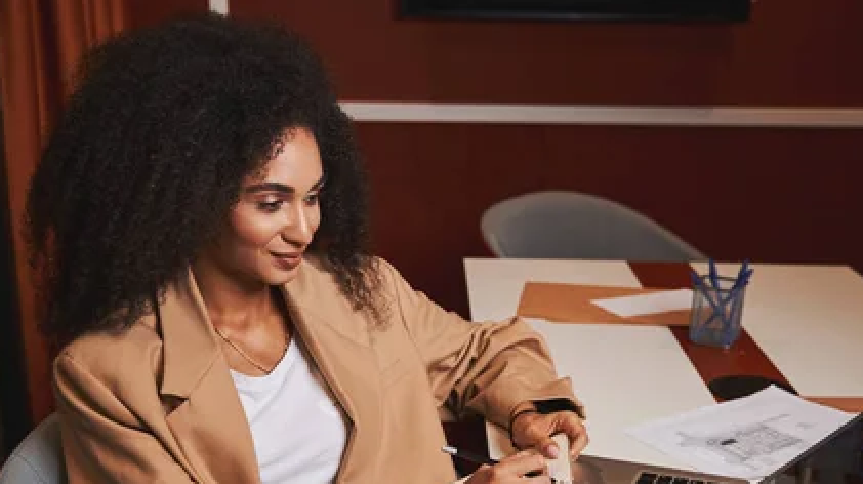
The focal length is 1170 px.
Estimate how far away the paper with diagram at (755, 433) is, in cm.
167.3
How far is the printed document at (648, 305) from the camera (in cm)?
233.0
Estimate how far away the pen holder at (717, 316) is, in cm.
207.8
